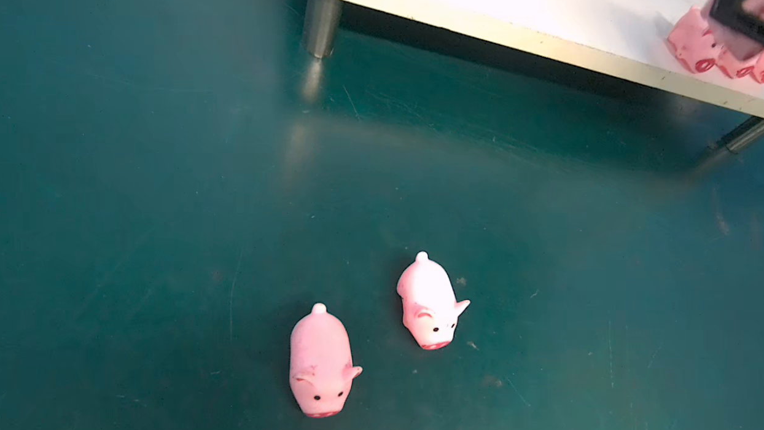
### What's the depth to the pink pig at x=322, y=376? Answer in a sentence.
Looking through the camera, the pink pig at x=322, y=376 is about 19.2 cm away.

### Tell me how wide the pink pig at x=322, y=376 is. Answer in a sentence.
The pink pig at x=322, y=376 has a width of 3.0 cm.

